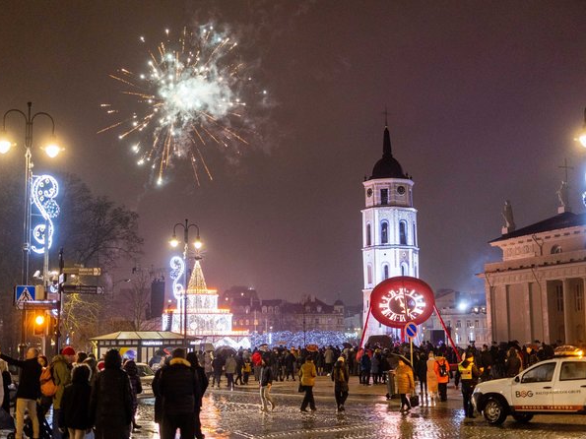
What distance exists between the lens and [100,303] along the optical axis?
5234 centimetres

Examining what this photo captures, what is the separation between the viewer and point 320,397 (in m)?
29.8

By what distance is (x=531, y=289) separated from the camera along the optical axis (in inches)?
2760

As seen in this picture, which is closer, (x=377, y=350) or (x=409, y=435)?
(x=409, y=435)

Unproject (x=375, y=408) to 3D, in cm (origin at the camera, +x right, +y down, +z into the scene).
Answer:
(234, 537, 2394)

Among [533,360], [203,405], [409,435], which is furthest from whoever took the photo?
[533,360]

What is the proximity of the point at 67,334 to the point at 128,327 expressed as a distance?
46.7 feet

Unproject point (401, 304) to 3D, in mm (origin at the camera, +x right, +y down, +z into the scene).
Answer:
(3896, 3065, 30426)

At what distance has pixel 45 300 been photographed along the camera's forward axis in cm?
2291

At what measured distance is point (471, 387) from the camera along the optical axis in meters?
21.4

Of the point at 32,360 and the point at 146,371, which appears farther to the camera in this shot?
the point at 146,371

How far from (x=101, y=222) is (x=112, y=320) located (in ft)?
45.8

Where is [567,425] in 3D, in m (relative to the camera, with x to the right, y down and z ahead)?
(6.07, 4.56, 18.73)

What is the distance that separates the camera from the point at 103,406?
1068 cm

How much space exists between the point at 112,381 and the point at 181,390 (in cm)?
92

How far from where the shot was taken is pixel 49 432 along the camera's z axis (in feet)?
50.6

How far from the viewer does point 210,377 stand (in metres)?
47.1

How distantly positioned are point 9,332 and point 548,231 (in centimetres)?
4641

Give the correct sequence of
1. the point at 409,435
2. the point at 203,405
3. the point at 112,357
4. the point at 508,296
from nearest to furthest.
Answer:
1. the point at 112,357
2. the point at 409,435
3. the point at 203,405
4. the point at 508,296

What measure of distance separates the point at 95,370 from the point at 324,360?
108 feet

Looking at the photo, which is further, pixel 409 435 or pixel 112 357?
pixel 409 435

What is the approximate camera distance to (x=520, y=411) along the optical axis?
19.0m

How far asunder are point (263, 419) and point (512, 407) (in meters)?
5.92
